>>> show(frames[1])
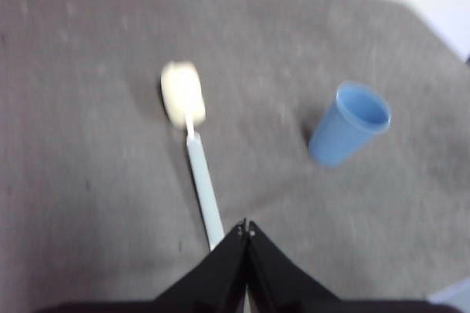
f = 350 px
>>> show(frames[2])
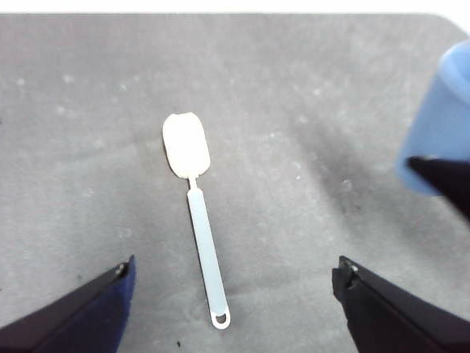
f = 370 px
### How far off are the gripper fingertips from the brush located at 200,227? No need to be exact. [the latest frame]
approx 289 mm

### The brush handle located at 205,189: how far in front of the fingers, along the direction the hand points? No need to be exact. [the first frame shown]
The brush handle located at 205,189 is 266 mm ahead.

